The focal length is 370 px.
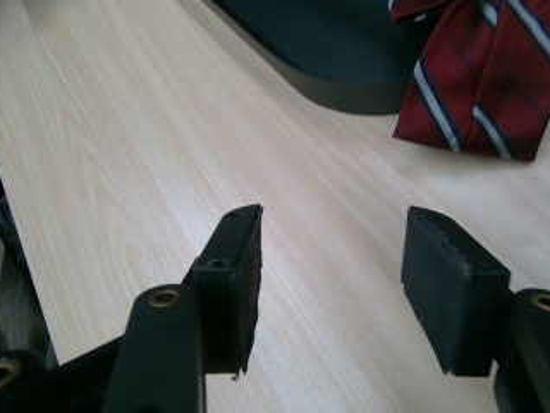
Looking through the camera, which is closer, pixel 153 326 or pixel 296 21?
pixel 153 326

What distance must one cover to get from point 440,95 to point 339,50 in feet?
0.270

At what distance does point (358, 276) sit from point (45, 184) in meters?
0.235

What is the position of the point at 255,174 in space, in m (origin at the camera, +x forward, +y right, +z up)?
(0.216, -0.011, 0.018)

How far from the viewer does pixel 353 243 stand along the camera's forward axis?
184 millimetres

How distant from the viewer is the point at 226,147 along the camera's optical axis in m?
0.230

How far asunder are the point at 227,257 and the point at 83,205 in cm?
22.0

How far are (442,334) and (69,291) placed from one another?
0.234 m

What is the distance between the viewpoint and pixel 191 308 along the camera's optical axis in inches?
2.65

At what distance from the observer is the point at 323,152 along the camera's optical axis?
205 mm

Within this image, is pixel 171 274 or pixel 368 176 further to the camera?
pixel 171 274

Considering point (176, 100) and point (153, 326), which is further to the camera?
point (176, 100)

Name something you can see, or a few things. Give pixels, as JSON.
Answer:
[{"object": "bow tie", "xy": [492, 78]}]

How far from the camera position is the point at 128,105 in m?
0.273

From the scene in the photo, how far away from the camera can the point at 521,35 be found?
15.0cm

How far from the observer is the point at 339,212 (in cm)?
19.1

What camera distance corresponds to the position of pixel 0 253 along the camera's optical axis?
372mm

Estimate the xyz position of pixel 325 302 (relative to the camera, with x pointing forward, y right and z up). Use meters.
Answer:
(0.180, 0.025, -0.046)
